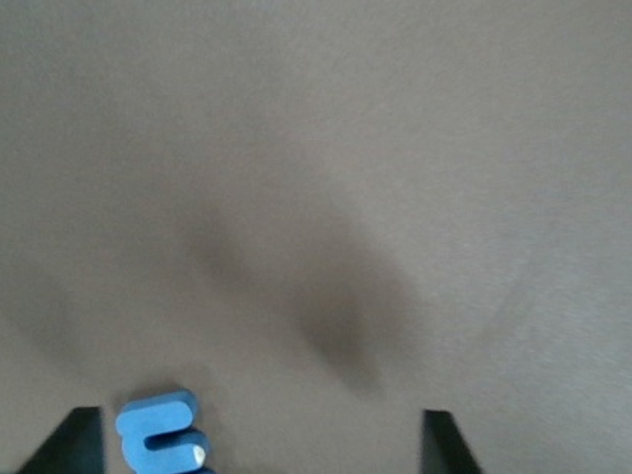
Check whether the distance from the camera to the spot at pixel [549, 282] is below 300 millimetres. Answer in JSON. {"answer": true}
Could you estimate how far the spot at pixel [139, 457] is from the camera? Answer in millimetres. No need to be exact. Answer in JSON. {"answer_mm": 178}
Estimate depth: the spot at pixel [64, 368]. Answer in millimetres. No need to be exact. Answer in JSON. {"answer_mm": 181}
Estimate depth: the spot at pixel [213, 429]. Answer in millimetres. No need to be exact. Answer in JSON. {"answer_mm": 184}
